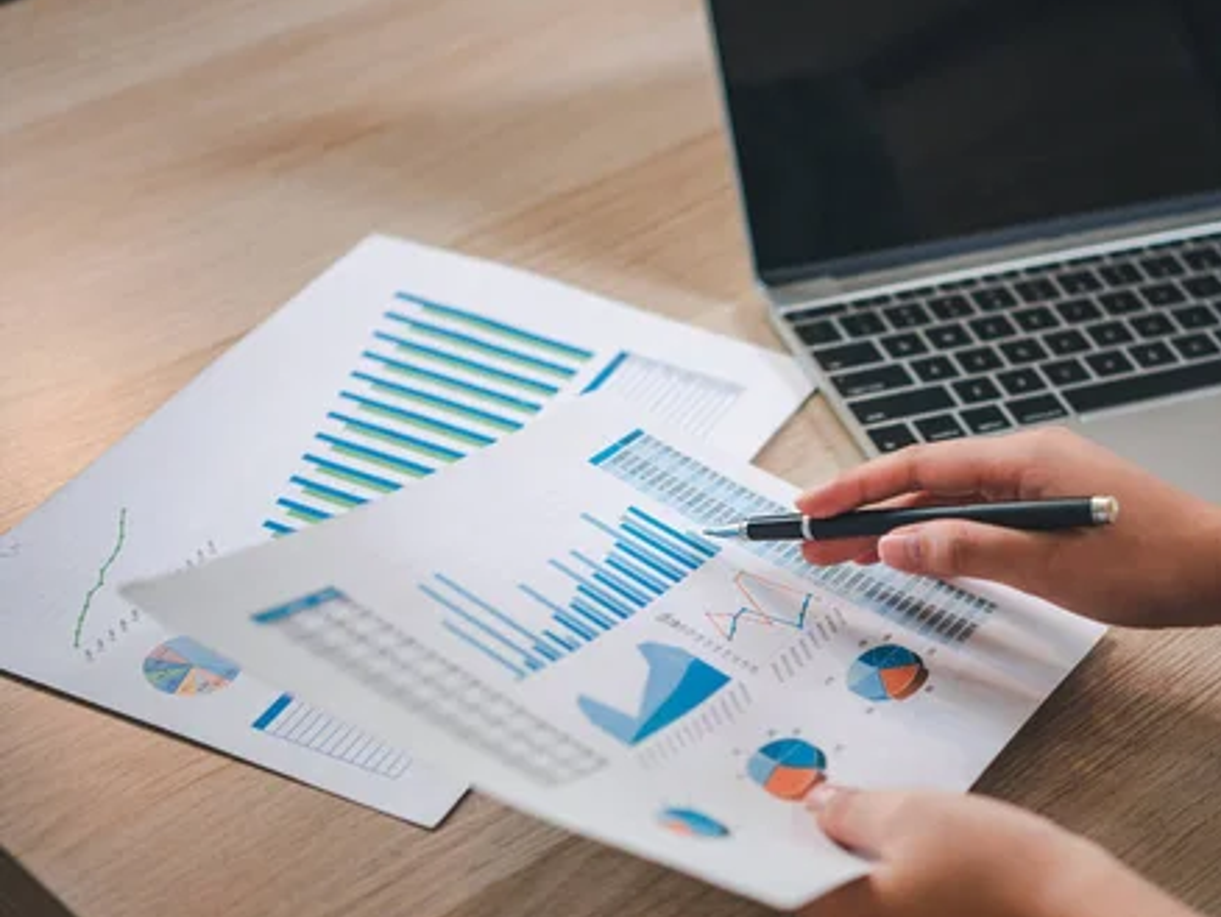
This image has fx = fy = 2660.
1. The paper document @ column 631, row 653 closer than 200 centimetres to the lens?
Yes
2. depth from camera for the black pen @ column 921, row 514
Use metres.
0.904 metres
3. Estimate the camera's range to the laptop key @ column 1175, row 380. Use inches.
40.1 inches
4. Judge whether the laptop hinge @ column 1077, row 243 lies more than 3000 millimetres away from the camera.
No
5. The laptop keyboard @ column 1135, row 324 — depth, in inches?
41.2 inches
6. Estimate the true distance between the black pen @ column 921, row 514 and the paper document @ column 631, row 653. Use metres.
0.112 metres
